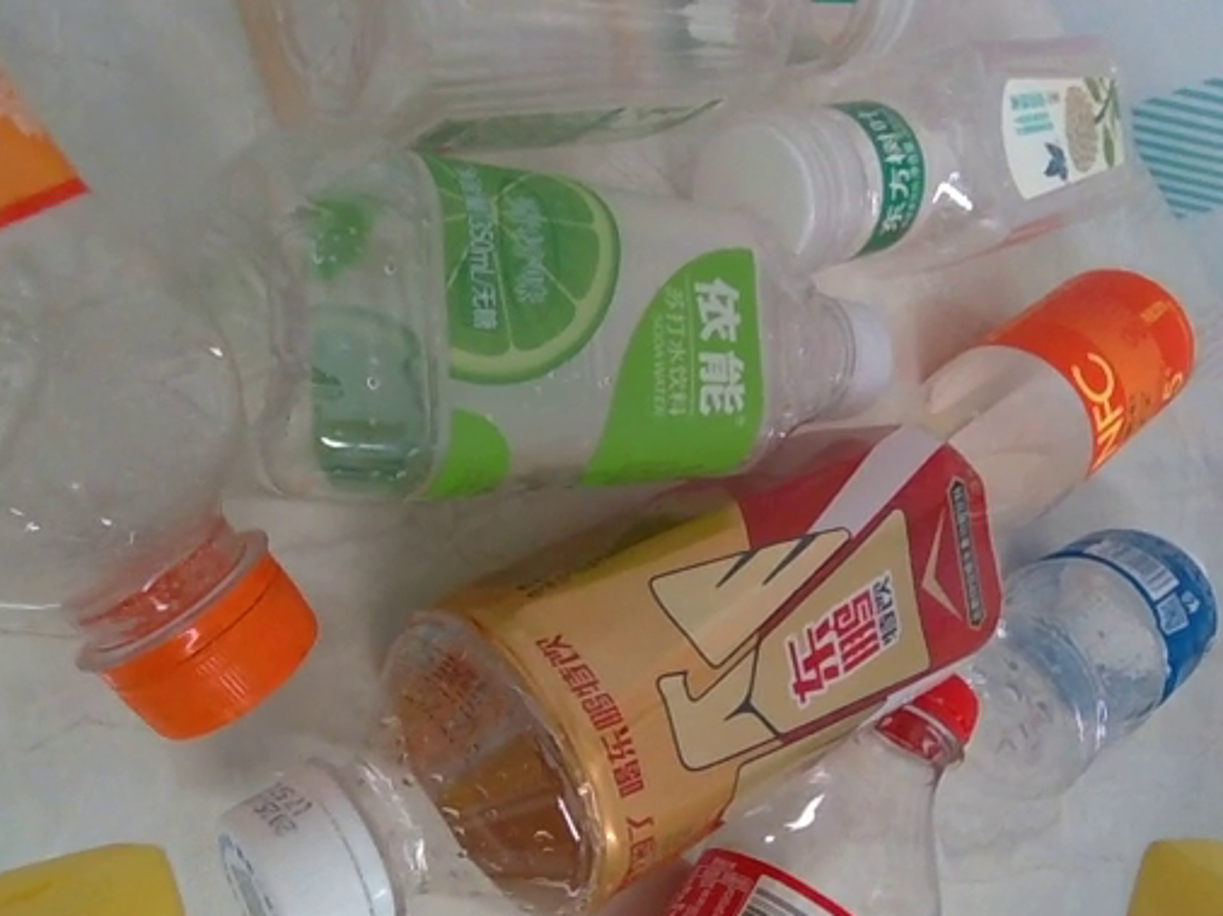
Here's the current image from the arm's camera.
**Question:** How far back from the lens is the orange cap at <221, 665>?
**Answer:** 13.9 centimetres

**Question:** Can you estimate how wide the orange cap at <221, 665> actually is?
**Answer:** 1.6 centimetres

